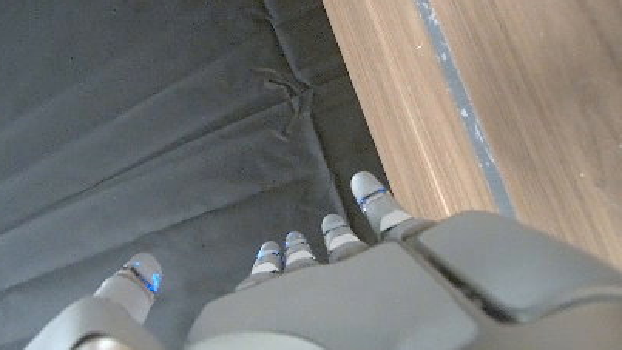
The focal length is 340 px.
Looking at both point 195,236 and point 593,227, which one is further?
point 195,236

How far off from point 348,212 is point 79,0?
56.4 cm

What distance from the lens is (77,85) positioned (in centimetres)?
52.5

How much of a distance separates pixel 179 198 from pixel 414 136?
33.5 centimetres

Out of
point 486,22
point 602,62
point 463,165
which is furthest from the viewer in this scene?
point 463,165

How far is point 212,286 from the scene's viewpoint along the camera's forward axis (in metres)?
0.483

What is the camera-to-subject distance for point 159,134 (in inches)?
20.05

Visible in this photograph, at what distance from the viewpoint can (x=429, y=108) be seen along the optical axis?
0.303m

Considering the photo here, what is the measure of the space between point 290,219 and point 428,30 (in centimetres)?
29.4

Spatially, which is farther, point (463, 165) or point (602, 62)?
point (463, 165)

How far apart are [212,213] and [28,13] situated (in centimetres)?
49.5

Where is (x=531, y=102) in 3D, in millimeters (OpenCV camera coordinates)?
(104, -32, 194)

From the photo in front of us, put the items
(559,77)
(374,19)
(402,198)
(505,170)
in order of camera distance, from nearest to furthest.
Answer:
(559,77) < (505,170) < (374,19) < (402,198)

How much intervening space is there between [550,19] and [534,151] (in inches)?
2.51

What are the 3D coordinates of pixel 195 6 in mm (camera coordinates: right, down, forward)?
(-188, -249, 532)

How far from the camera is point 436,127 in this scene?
0.997ft

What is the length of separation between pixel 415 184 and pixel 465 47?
190 millimetres

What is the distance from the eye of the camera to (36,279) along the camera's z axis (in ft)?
1.604

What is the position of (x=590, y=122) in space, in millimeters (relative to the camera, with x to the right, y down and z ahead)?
(111, -19, 166)

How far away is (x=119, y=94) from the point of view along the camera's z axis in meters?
0.520

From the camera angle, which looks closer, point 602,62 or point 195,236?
point 602,62

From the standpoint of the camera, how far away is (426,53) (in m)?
0.278

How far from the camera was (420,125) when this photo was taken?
1.096 ft
